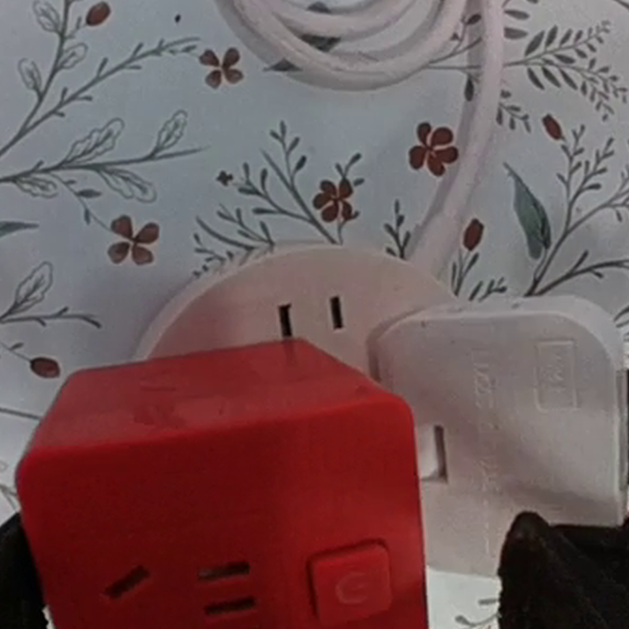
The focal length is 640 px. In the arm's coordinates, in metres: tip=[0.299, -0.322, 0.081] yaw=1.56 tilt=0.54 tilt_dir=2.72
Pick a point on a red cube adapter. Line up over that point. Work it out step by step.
Red cube adapter: at (223, 498)
Where the gripper would land: (275, 557)
Error right in the image ≈ -0.009 m
Error up in the image ≈ 0.014 m
Image right, in the arm's axes = (cos(yaw), sin(yaw)) = (cos(1.56), sin(1.56)) = (0.011, 1.000)
Image up, in the arm's axes = (-sin(yaw), cos(yaw)) = (-1.000, 0.011)
Move = error right × image right + error up × image up = -0.009 × (0.011, 1.000) + 0.014 × (-1.000, 0.011) = (-0.014, -0.009) m
Target = tip + move = (0.299, -0.322) + (-0.014, -0.009) = (0.285, -0.331) m
Length of the move = √((-0.014)² + (-0.009)²) = 0.017 m
Already lined up (within 0.02 m)? 0.017 < 0.02, so yes
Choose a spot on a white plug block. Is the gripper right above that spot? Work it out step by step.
White plug block: at (513, 386)
Where the gripper would land: (275, 557)
Error right in the image ≈ 0.054 m
Error up in the image ≈ 0.022 m
Image right, in the arm's axes = (cos(yaw), sin(yaw)) = (cos(1.56), sin(1.56)) = (0.011, 1.000)
Image up, in the arm's axes = (-sin(yaw), cos(yaw)) = (-1.000, 0.011)
Move = error right × image right + error up × image up = 0.054 × (0.011, 1.000) + 0.022 × (-1.000, 0.011) = (-0.021, 0.054) m
Target = tip + move = (0.299, -0.322) + (-0.021, 0.054) = (0.278, -0.268) m
Length of the move = √((-0.021)² + 0.054²) = 0.058 m
Lined up (within 0.02 m)? 0.058 ≥ 0.02, so no
